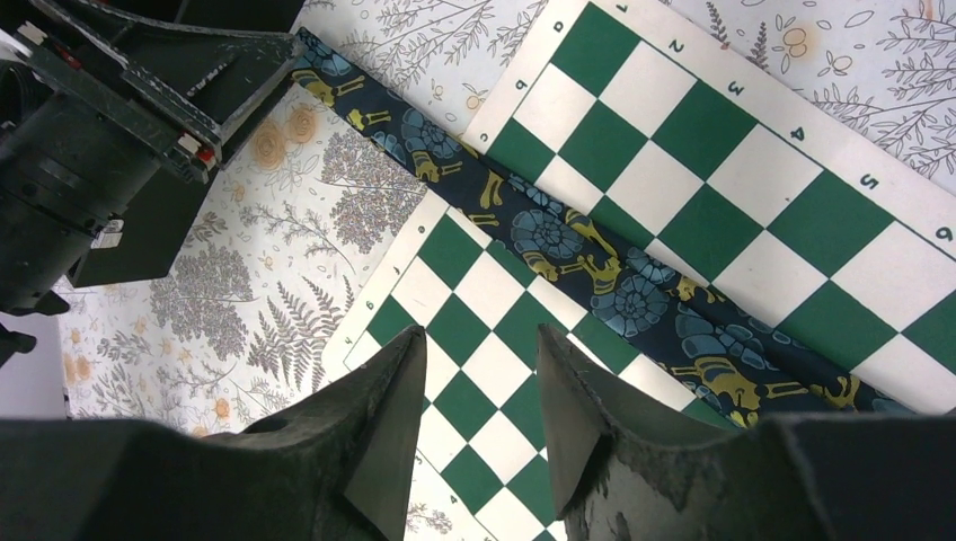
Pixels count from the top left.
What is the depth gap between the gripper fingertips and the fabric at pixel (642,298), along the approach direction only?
Looks like 7.6 cm.
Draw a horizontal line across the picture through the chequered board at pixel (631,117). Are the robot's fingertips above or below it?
In the picture, the robot's fingertips are below the chequered board at pixel (631,117).
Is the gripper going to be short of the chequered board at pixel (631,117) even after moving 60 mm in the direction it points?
yes
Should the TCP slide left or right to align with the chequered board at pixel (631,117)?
Easy: right.
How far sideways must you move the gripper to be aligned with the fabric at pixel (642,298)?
8.6 cm right or so.
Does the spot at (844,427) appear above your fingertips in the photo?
No.
